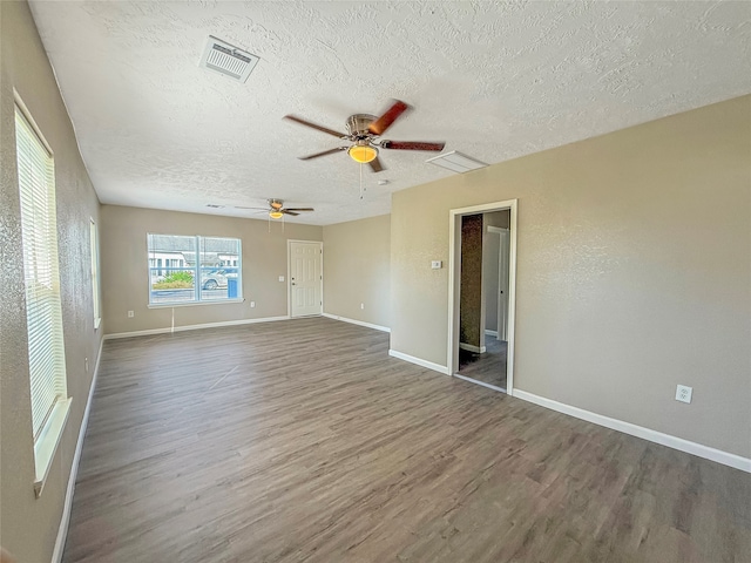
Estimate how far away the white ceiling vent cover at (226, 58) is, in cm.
173.1
